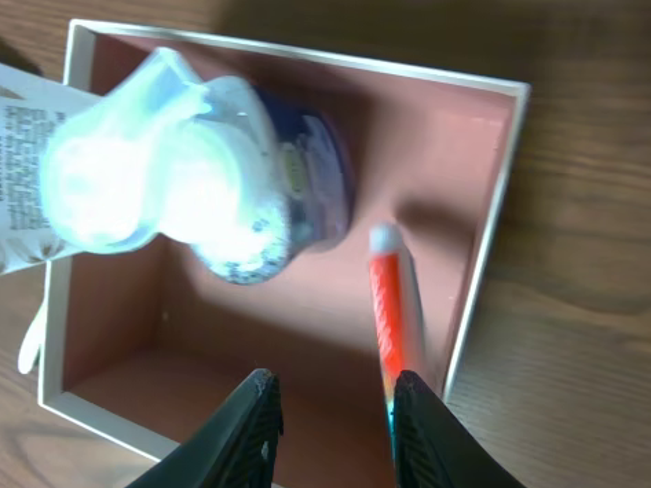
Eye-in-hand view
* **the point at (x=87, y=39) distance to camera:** 20.0 cm.
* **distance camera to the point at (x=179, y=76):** 9.8 cm.
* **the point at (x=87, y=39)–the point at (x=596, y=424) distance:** 31.5 cm.
